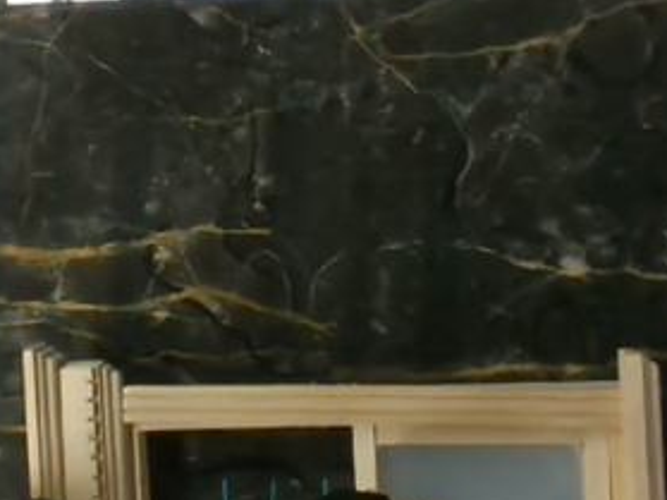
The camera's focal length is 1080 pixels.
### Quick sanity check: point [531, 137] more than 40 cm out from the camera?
No.

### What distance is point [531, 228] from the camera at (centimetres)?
Estimated at 27.4 cm.

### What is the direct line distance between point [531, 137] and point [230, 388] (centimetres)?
Roughly 9.6 cm.

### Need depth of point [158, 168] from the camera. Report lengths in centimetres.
Roughly 27.3 cm from the viewpoint.

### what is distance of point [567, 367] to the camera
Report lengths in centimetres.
It's 27.5 cm away.

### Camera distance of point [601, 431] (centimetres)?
Maybe 26.3 cm.

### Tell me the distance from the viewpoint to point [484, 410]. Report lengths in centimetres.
The camera is 26.2 cm from point [484, 410].

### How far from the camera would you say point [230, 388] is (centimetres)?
Its depth is about 26.3 cm.

